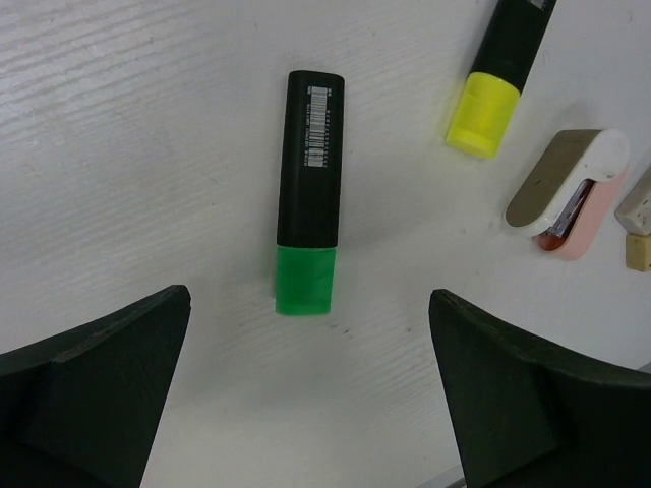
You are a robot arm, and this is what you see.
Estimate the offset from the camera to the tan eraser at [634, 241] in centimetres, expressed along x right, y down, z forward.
(18.5, -0.5, 23.3)

